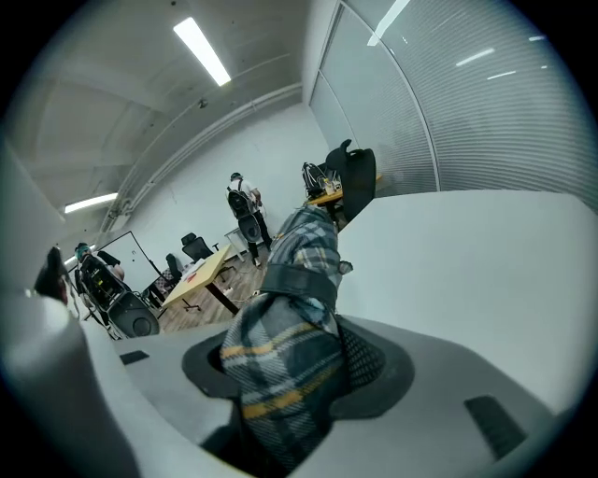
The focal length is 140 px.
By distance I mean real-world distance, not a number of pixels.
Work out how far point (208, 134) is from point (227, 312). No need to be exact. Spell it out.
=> Ten feet.
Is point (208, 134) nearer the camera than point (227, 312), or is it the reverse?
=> Point (227, 312).
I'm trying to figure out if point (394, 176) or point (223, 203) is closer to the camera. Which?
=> Point (394, 176).
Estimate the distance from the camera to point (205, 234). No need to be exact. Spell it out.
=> Ten feet.
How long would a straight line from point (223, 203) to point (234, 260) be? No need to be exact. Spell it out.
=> Five feet.
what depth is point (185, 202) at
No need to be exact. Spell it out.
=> Nine feet.
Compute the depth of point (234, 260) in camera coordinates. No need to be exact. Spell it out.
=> Eleven feet.
